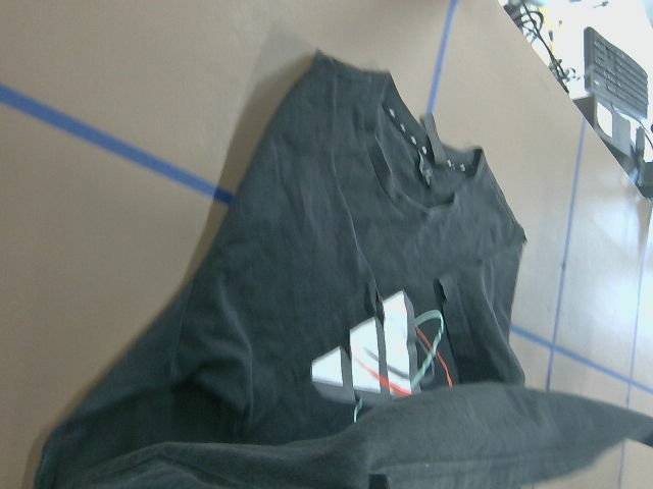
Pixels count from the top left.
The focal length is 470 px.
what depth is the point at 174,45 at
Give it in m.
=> 0.333 metres.
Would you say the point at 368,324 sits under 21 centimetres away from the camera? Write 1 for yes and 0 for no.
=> 0
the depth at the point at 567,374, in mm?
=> 777 millimetres.
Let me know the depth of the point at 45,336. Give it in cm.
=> 27.9 centimetres.
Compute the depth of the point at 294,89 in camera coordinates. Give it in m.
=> 0.399 metres.
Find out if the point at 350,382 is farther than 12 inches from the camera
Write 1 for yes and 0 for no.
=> 1
